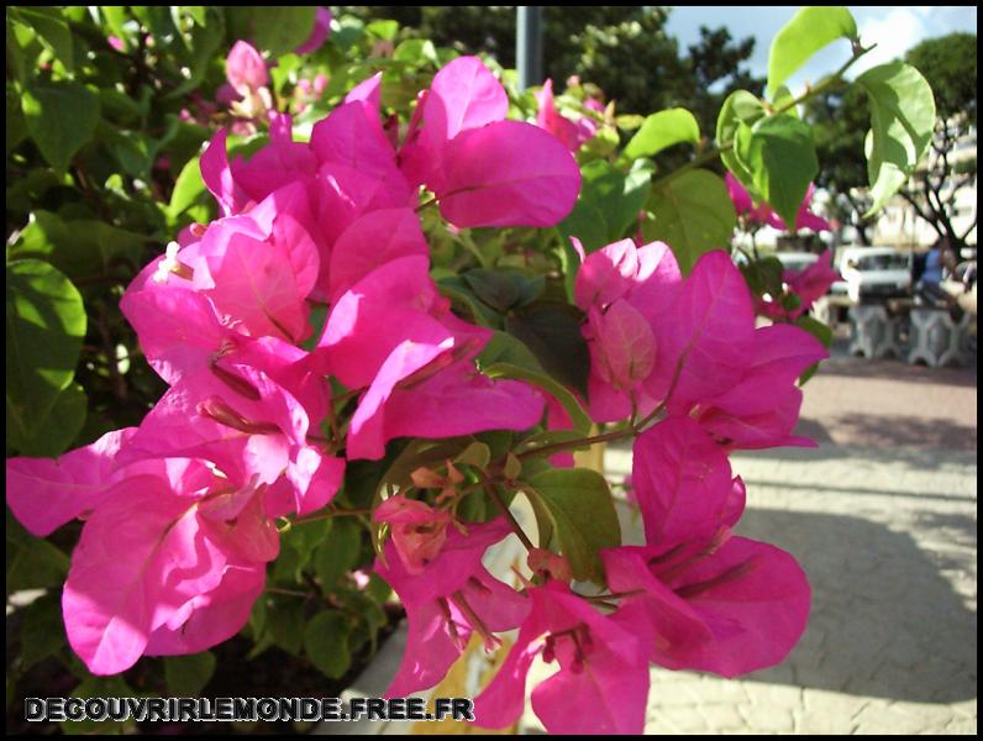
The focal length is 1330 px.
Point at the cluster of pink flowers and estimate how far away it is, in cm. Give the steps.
Position in the image: (421, 384)
Edge pixels: (14, 458), (798, 440)
Apparent size = sqrt((798 - 14)^2 + (458 - 440)^2) = 784 px
True size ≈ 16.7 cm
Depth = focal length * true size / apparent size = 1330 * 16.7 / 784 = 28.3 cm
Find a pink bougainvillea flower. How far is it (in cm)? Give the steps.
Position in the image: (163, 572)
Edge pixels: (67, 631), (262, 513)
Apparent size = sqrt((262 - 67)^2 + (631 - 513)^2) = 228 px
True size ≈ 4.8 cm
Depth = focal length * true size / apparent size = 1330 * 4.8 / 228 = 28.0 cm
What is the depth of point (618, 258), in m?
0.304
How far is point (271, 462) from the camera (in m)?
0.277
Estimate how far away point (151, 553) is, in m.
0.280
